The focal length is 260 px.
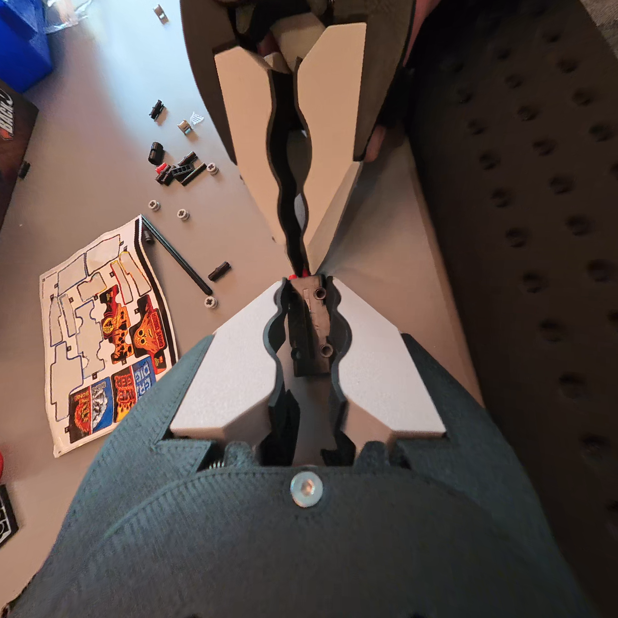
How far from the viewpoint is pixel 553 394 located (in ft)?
0.334

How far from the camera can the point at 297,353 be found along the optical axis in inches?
5.69

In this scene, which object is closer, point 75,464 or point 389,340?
point 389,340

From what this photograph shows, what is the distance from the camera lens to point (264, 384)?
75 millimetres

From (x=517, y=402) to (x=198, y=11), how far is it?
0.203m

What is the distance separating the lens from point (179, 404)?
0.069 metres

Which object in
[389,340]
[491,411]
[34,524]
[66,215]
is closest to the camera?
[389,340]

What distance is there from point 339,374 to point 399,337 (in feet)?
0.093

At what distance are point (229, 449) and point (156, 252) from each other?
0.586 ft

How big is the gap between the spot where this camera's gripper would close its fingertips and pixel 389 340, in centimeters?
7.2

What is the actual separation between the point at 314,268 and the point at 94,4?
442 millimetres

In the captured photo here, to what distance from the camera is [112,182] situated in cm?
22.1

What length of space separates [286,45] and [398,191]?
0.090 m

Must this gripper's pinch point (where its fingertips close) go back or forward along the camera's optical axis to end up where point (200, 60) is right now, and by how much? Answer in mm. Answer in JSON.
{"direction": "back", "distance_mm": 42}

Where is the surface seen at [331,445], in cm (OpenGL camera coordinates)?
(1.2, -7.1, -13.4)

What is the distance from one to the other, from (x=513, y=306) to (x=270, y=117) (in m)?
0.133

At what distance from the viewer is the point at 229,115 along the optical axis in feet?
0.381

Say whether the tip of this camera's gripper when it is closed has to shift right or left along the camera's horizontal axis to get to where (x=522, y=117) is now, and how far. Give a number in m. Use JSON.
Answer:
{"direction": "right", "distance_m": 0.107}

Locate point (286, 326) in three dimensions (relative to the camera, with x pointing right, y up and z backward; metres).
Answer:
(-0.013, -0.011, -0.152)

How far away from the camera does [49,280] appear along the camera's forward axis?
0.687 feet

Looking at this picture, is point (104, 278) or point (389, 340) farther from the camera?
point (104, 278)

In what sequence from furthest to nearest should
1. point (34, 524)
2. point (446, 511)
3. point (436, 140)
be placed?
1. point (34, 524)
2. point (436, 140)
3. point (446, 511)

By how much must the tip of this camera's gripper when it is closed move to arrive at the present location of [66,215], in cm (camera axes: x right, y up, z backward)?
(-21.0, 6.5, -7.3)

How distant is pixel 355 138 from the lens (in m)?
0.104

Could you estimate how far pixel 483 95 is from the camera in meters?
0.137

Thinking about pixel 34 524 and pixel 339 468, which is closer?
pixel 339 468

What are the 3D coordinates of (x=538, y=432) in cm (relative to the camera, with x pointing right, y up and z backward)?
(9.0, -4.9, -10.2)
